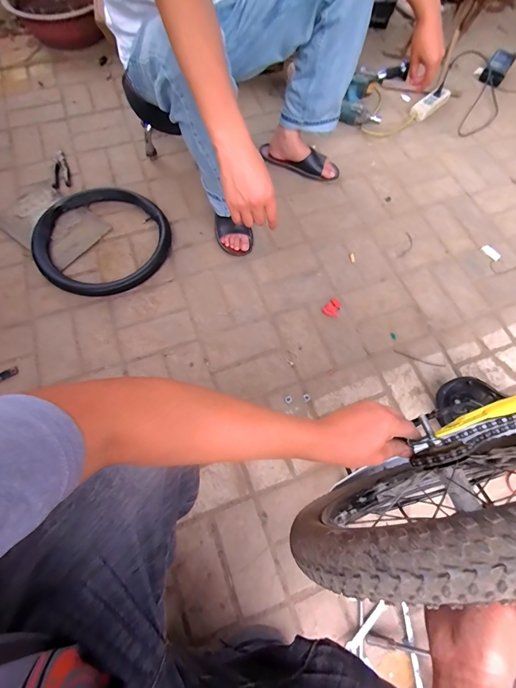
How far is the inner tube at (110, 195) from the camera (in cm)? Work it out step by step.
Edges: (31, 242), (172, 242)
Actual span: about 40.0 cm
Span in the image = 172 - 31 = 141 px
Focal length: about 310 px
Distance from the camera = focal length * actual span / span in the image = 310 * 40.0 / 141 = 87.9 cm
